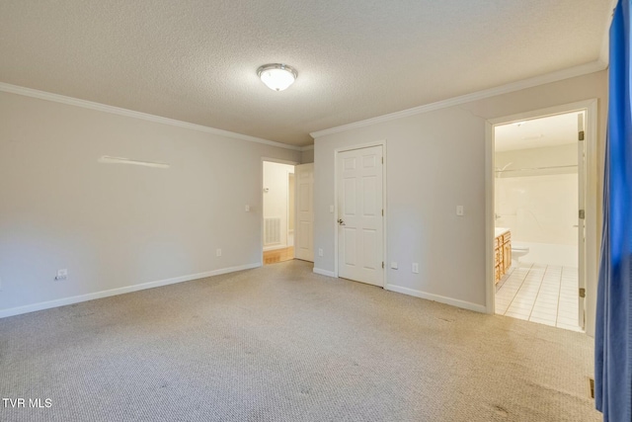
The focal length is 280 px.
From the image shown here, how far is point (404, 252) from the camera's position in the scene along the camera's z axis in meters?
3.72

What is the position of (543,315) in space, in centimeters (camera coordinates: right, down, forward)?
(247, 113, 303)

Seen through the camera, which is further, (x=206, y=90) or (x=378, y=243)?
(x=378, y=243)

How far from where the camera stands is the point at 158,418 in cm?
154

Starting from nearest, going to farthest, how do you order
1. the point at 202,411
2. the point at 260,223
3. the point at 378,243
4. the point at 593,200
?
the point at 202,411 < the point at 593,200 < the point at 378,243 < the point at 260,223

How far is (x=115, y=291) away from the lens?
11.8 ft

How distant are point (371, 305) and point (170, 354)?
6.90 ft

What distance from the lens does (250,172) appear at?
16.6 ft

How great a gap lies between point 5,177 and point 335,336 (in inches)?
146

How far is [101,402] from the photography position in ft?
5.43

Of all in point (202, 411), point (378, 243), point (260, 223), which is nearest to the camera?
point (202, 411)

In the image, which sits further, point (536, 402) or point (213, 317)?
point (213, 317)

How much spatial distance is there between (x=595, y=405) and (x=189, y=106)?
14.2 ft

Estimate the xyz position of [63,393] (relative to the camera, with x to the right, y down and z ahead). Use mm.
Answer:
(-1562, 1131, 1730)

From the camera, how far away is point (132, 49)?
2211mm

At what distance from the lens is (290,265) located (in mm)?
5430

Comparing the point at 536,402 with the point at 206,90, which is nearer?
the point at 536,402

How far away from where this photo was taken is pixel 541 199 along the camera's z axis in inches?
223

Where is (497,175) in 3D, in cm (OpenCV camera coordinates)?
(400, -79, 618)

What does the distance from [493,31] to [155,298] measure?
14.0 ft

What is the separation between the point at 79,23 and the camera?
1887mm

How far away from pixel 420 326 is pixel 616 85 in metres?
2.26

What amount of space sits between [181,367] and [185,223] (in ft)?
8.55
